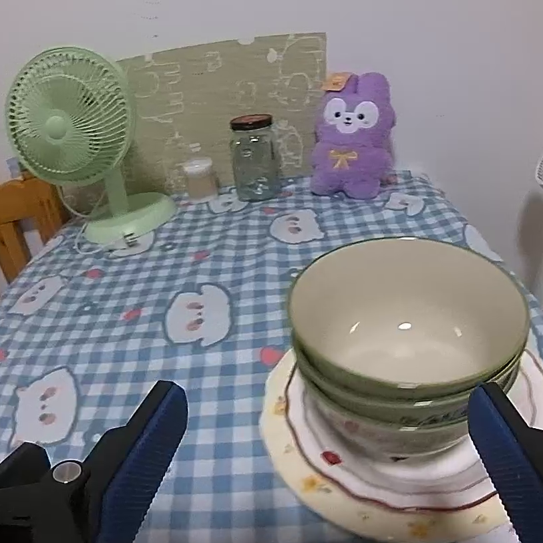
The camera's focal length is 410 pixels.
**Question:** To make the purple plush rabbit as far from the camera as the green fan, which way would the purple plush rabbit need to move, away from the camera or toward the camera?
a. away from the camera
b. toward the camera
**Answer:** b

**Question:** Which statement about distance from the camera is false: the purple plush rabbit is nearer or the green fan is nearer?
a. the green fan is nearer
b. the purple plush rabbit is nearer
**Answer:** b

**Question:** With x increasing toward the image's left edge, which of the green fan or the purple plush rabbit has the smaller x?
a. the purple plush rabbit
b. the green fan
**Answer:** a

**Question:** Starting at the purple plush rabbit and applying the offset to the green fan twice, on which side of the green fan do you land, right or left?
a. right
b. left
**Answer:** b

